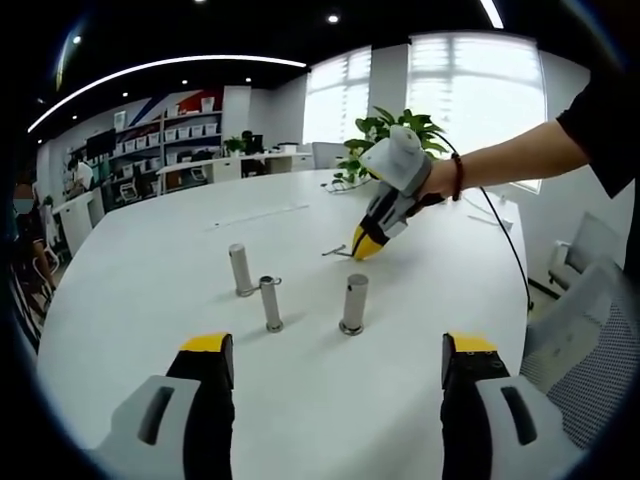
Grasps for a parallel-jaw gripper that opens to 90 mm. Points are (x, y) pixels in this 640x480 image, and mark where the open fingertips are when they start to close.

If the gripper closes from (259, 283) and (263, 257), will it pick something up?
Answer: No

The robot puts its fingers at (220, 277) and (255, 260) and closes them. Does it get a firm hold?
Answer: Yes

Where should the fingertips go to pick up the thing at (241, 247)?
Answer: [[224, 273], [256, 267]]

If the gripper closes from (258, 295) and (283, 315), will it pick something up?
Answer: Yes

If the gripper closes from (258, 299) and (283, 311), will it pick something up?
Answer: Yes

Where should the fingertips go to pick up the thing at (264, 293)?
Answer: [[252, 307], [289, 302]]

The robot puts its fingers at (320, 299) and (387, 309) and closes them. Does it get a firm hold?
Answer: Yes

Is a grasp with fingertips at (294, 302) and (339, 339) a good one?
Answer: No

